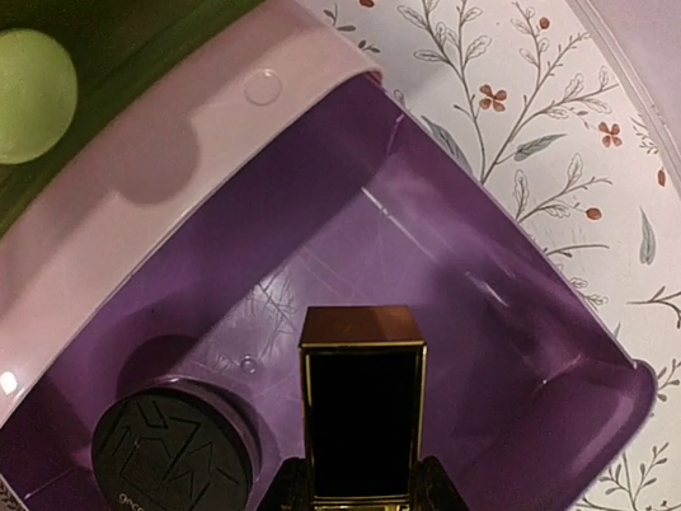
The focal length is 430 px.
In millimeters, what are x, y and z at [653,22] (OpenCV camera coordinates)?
(190, -143, 189)

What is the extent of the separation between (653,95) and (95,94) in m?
0.285

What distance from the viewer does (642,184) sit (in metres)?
0.172

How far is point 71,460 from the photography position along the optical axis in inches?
5.85

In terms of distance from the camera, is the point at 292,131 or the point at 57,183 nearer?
the point at 57,183

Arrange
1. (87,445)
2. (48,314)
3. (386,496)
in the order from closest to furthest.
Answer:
(386,496) → (48,314) → (87,445)

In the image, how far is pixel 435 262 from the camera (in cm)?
16.5

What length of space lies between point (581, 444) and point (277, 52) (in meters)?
0.139

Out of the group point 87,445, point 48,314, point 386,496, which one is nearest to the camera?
point 386,496

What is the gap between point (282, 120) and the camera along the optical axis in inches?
3.86

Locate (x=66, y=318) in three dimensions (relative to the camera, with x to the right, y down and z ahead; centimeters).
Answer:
(-7.0, 1.6, 9.4)

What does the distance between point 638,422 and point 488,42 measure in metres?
0.170

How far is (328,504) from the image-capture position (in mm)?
72

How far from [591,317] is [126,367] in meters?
0.175

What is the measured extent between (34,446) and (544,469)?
19.0 centimetres

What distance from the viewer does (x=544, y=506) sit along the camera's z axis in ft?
0.320

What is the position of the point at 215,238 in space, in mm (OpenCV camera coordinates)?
(-49, -7, 166)

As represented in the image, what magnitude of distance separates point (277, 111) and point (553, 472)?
0.126 metres

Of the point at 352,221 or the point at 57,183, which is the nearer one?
the point at 57,183

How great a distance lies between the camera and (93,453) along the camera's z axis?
0.435 ft

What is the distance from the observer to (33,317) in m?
0.094

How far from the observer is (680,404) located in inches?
6.39

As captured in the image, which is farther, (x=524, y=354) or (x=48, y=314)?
(x=524, y=354)
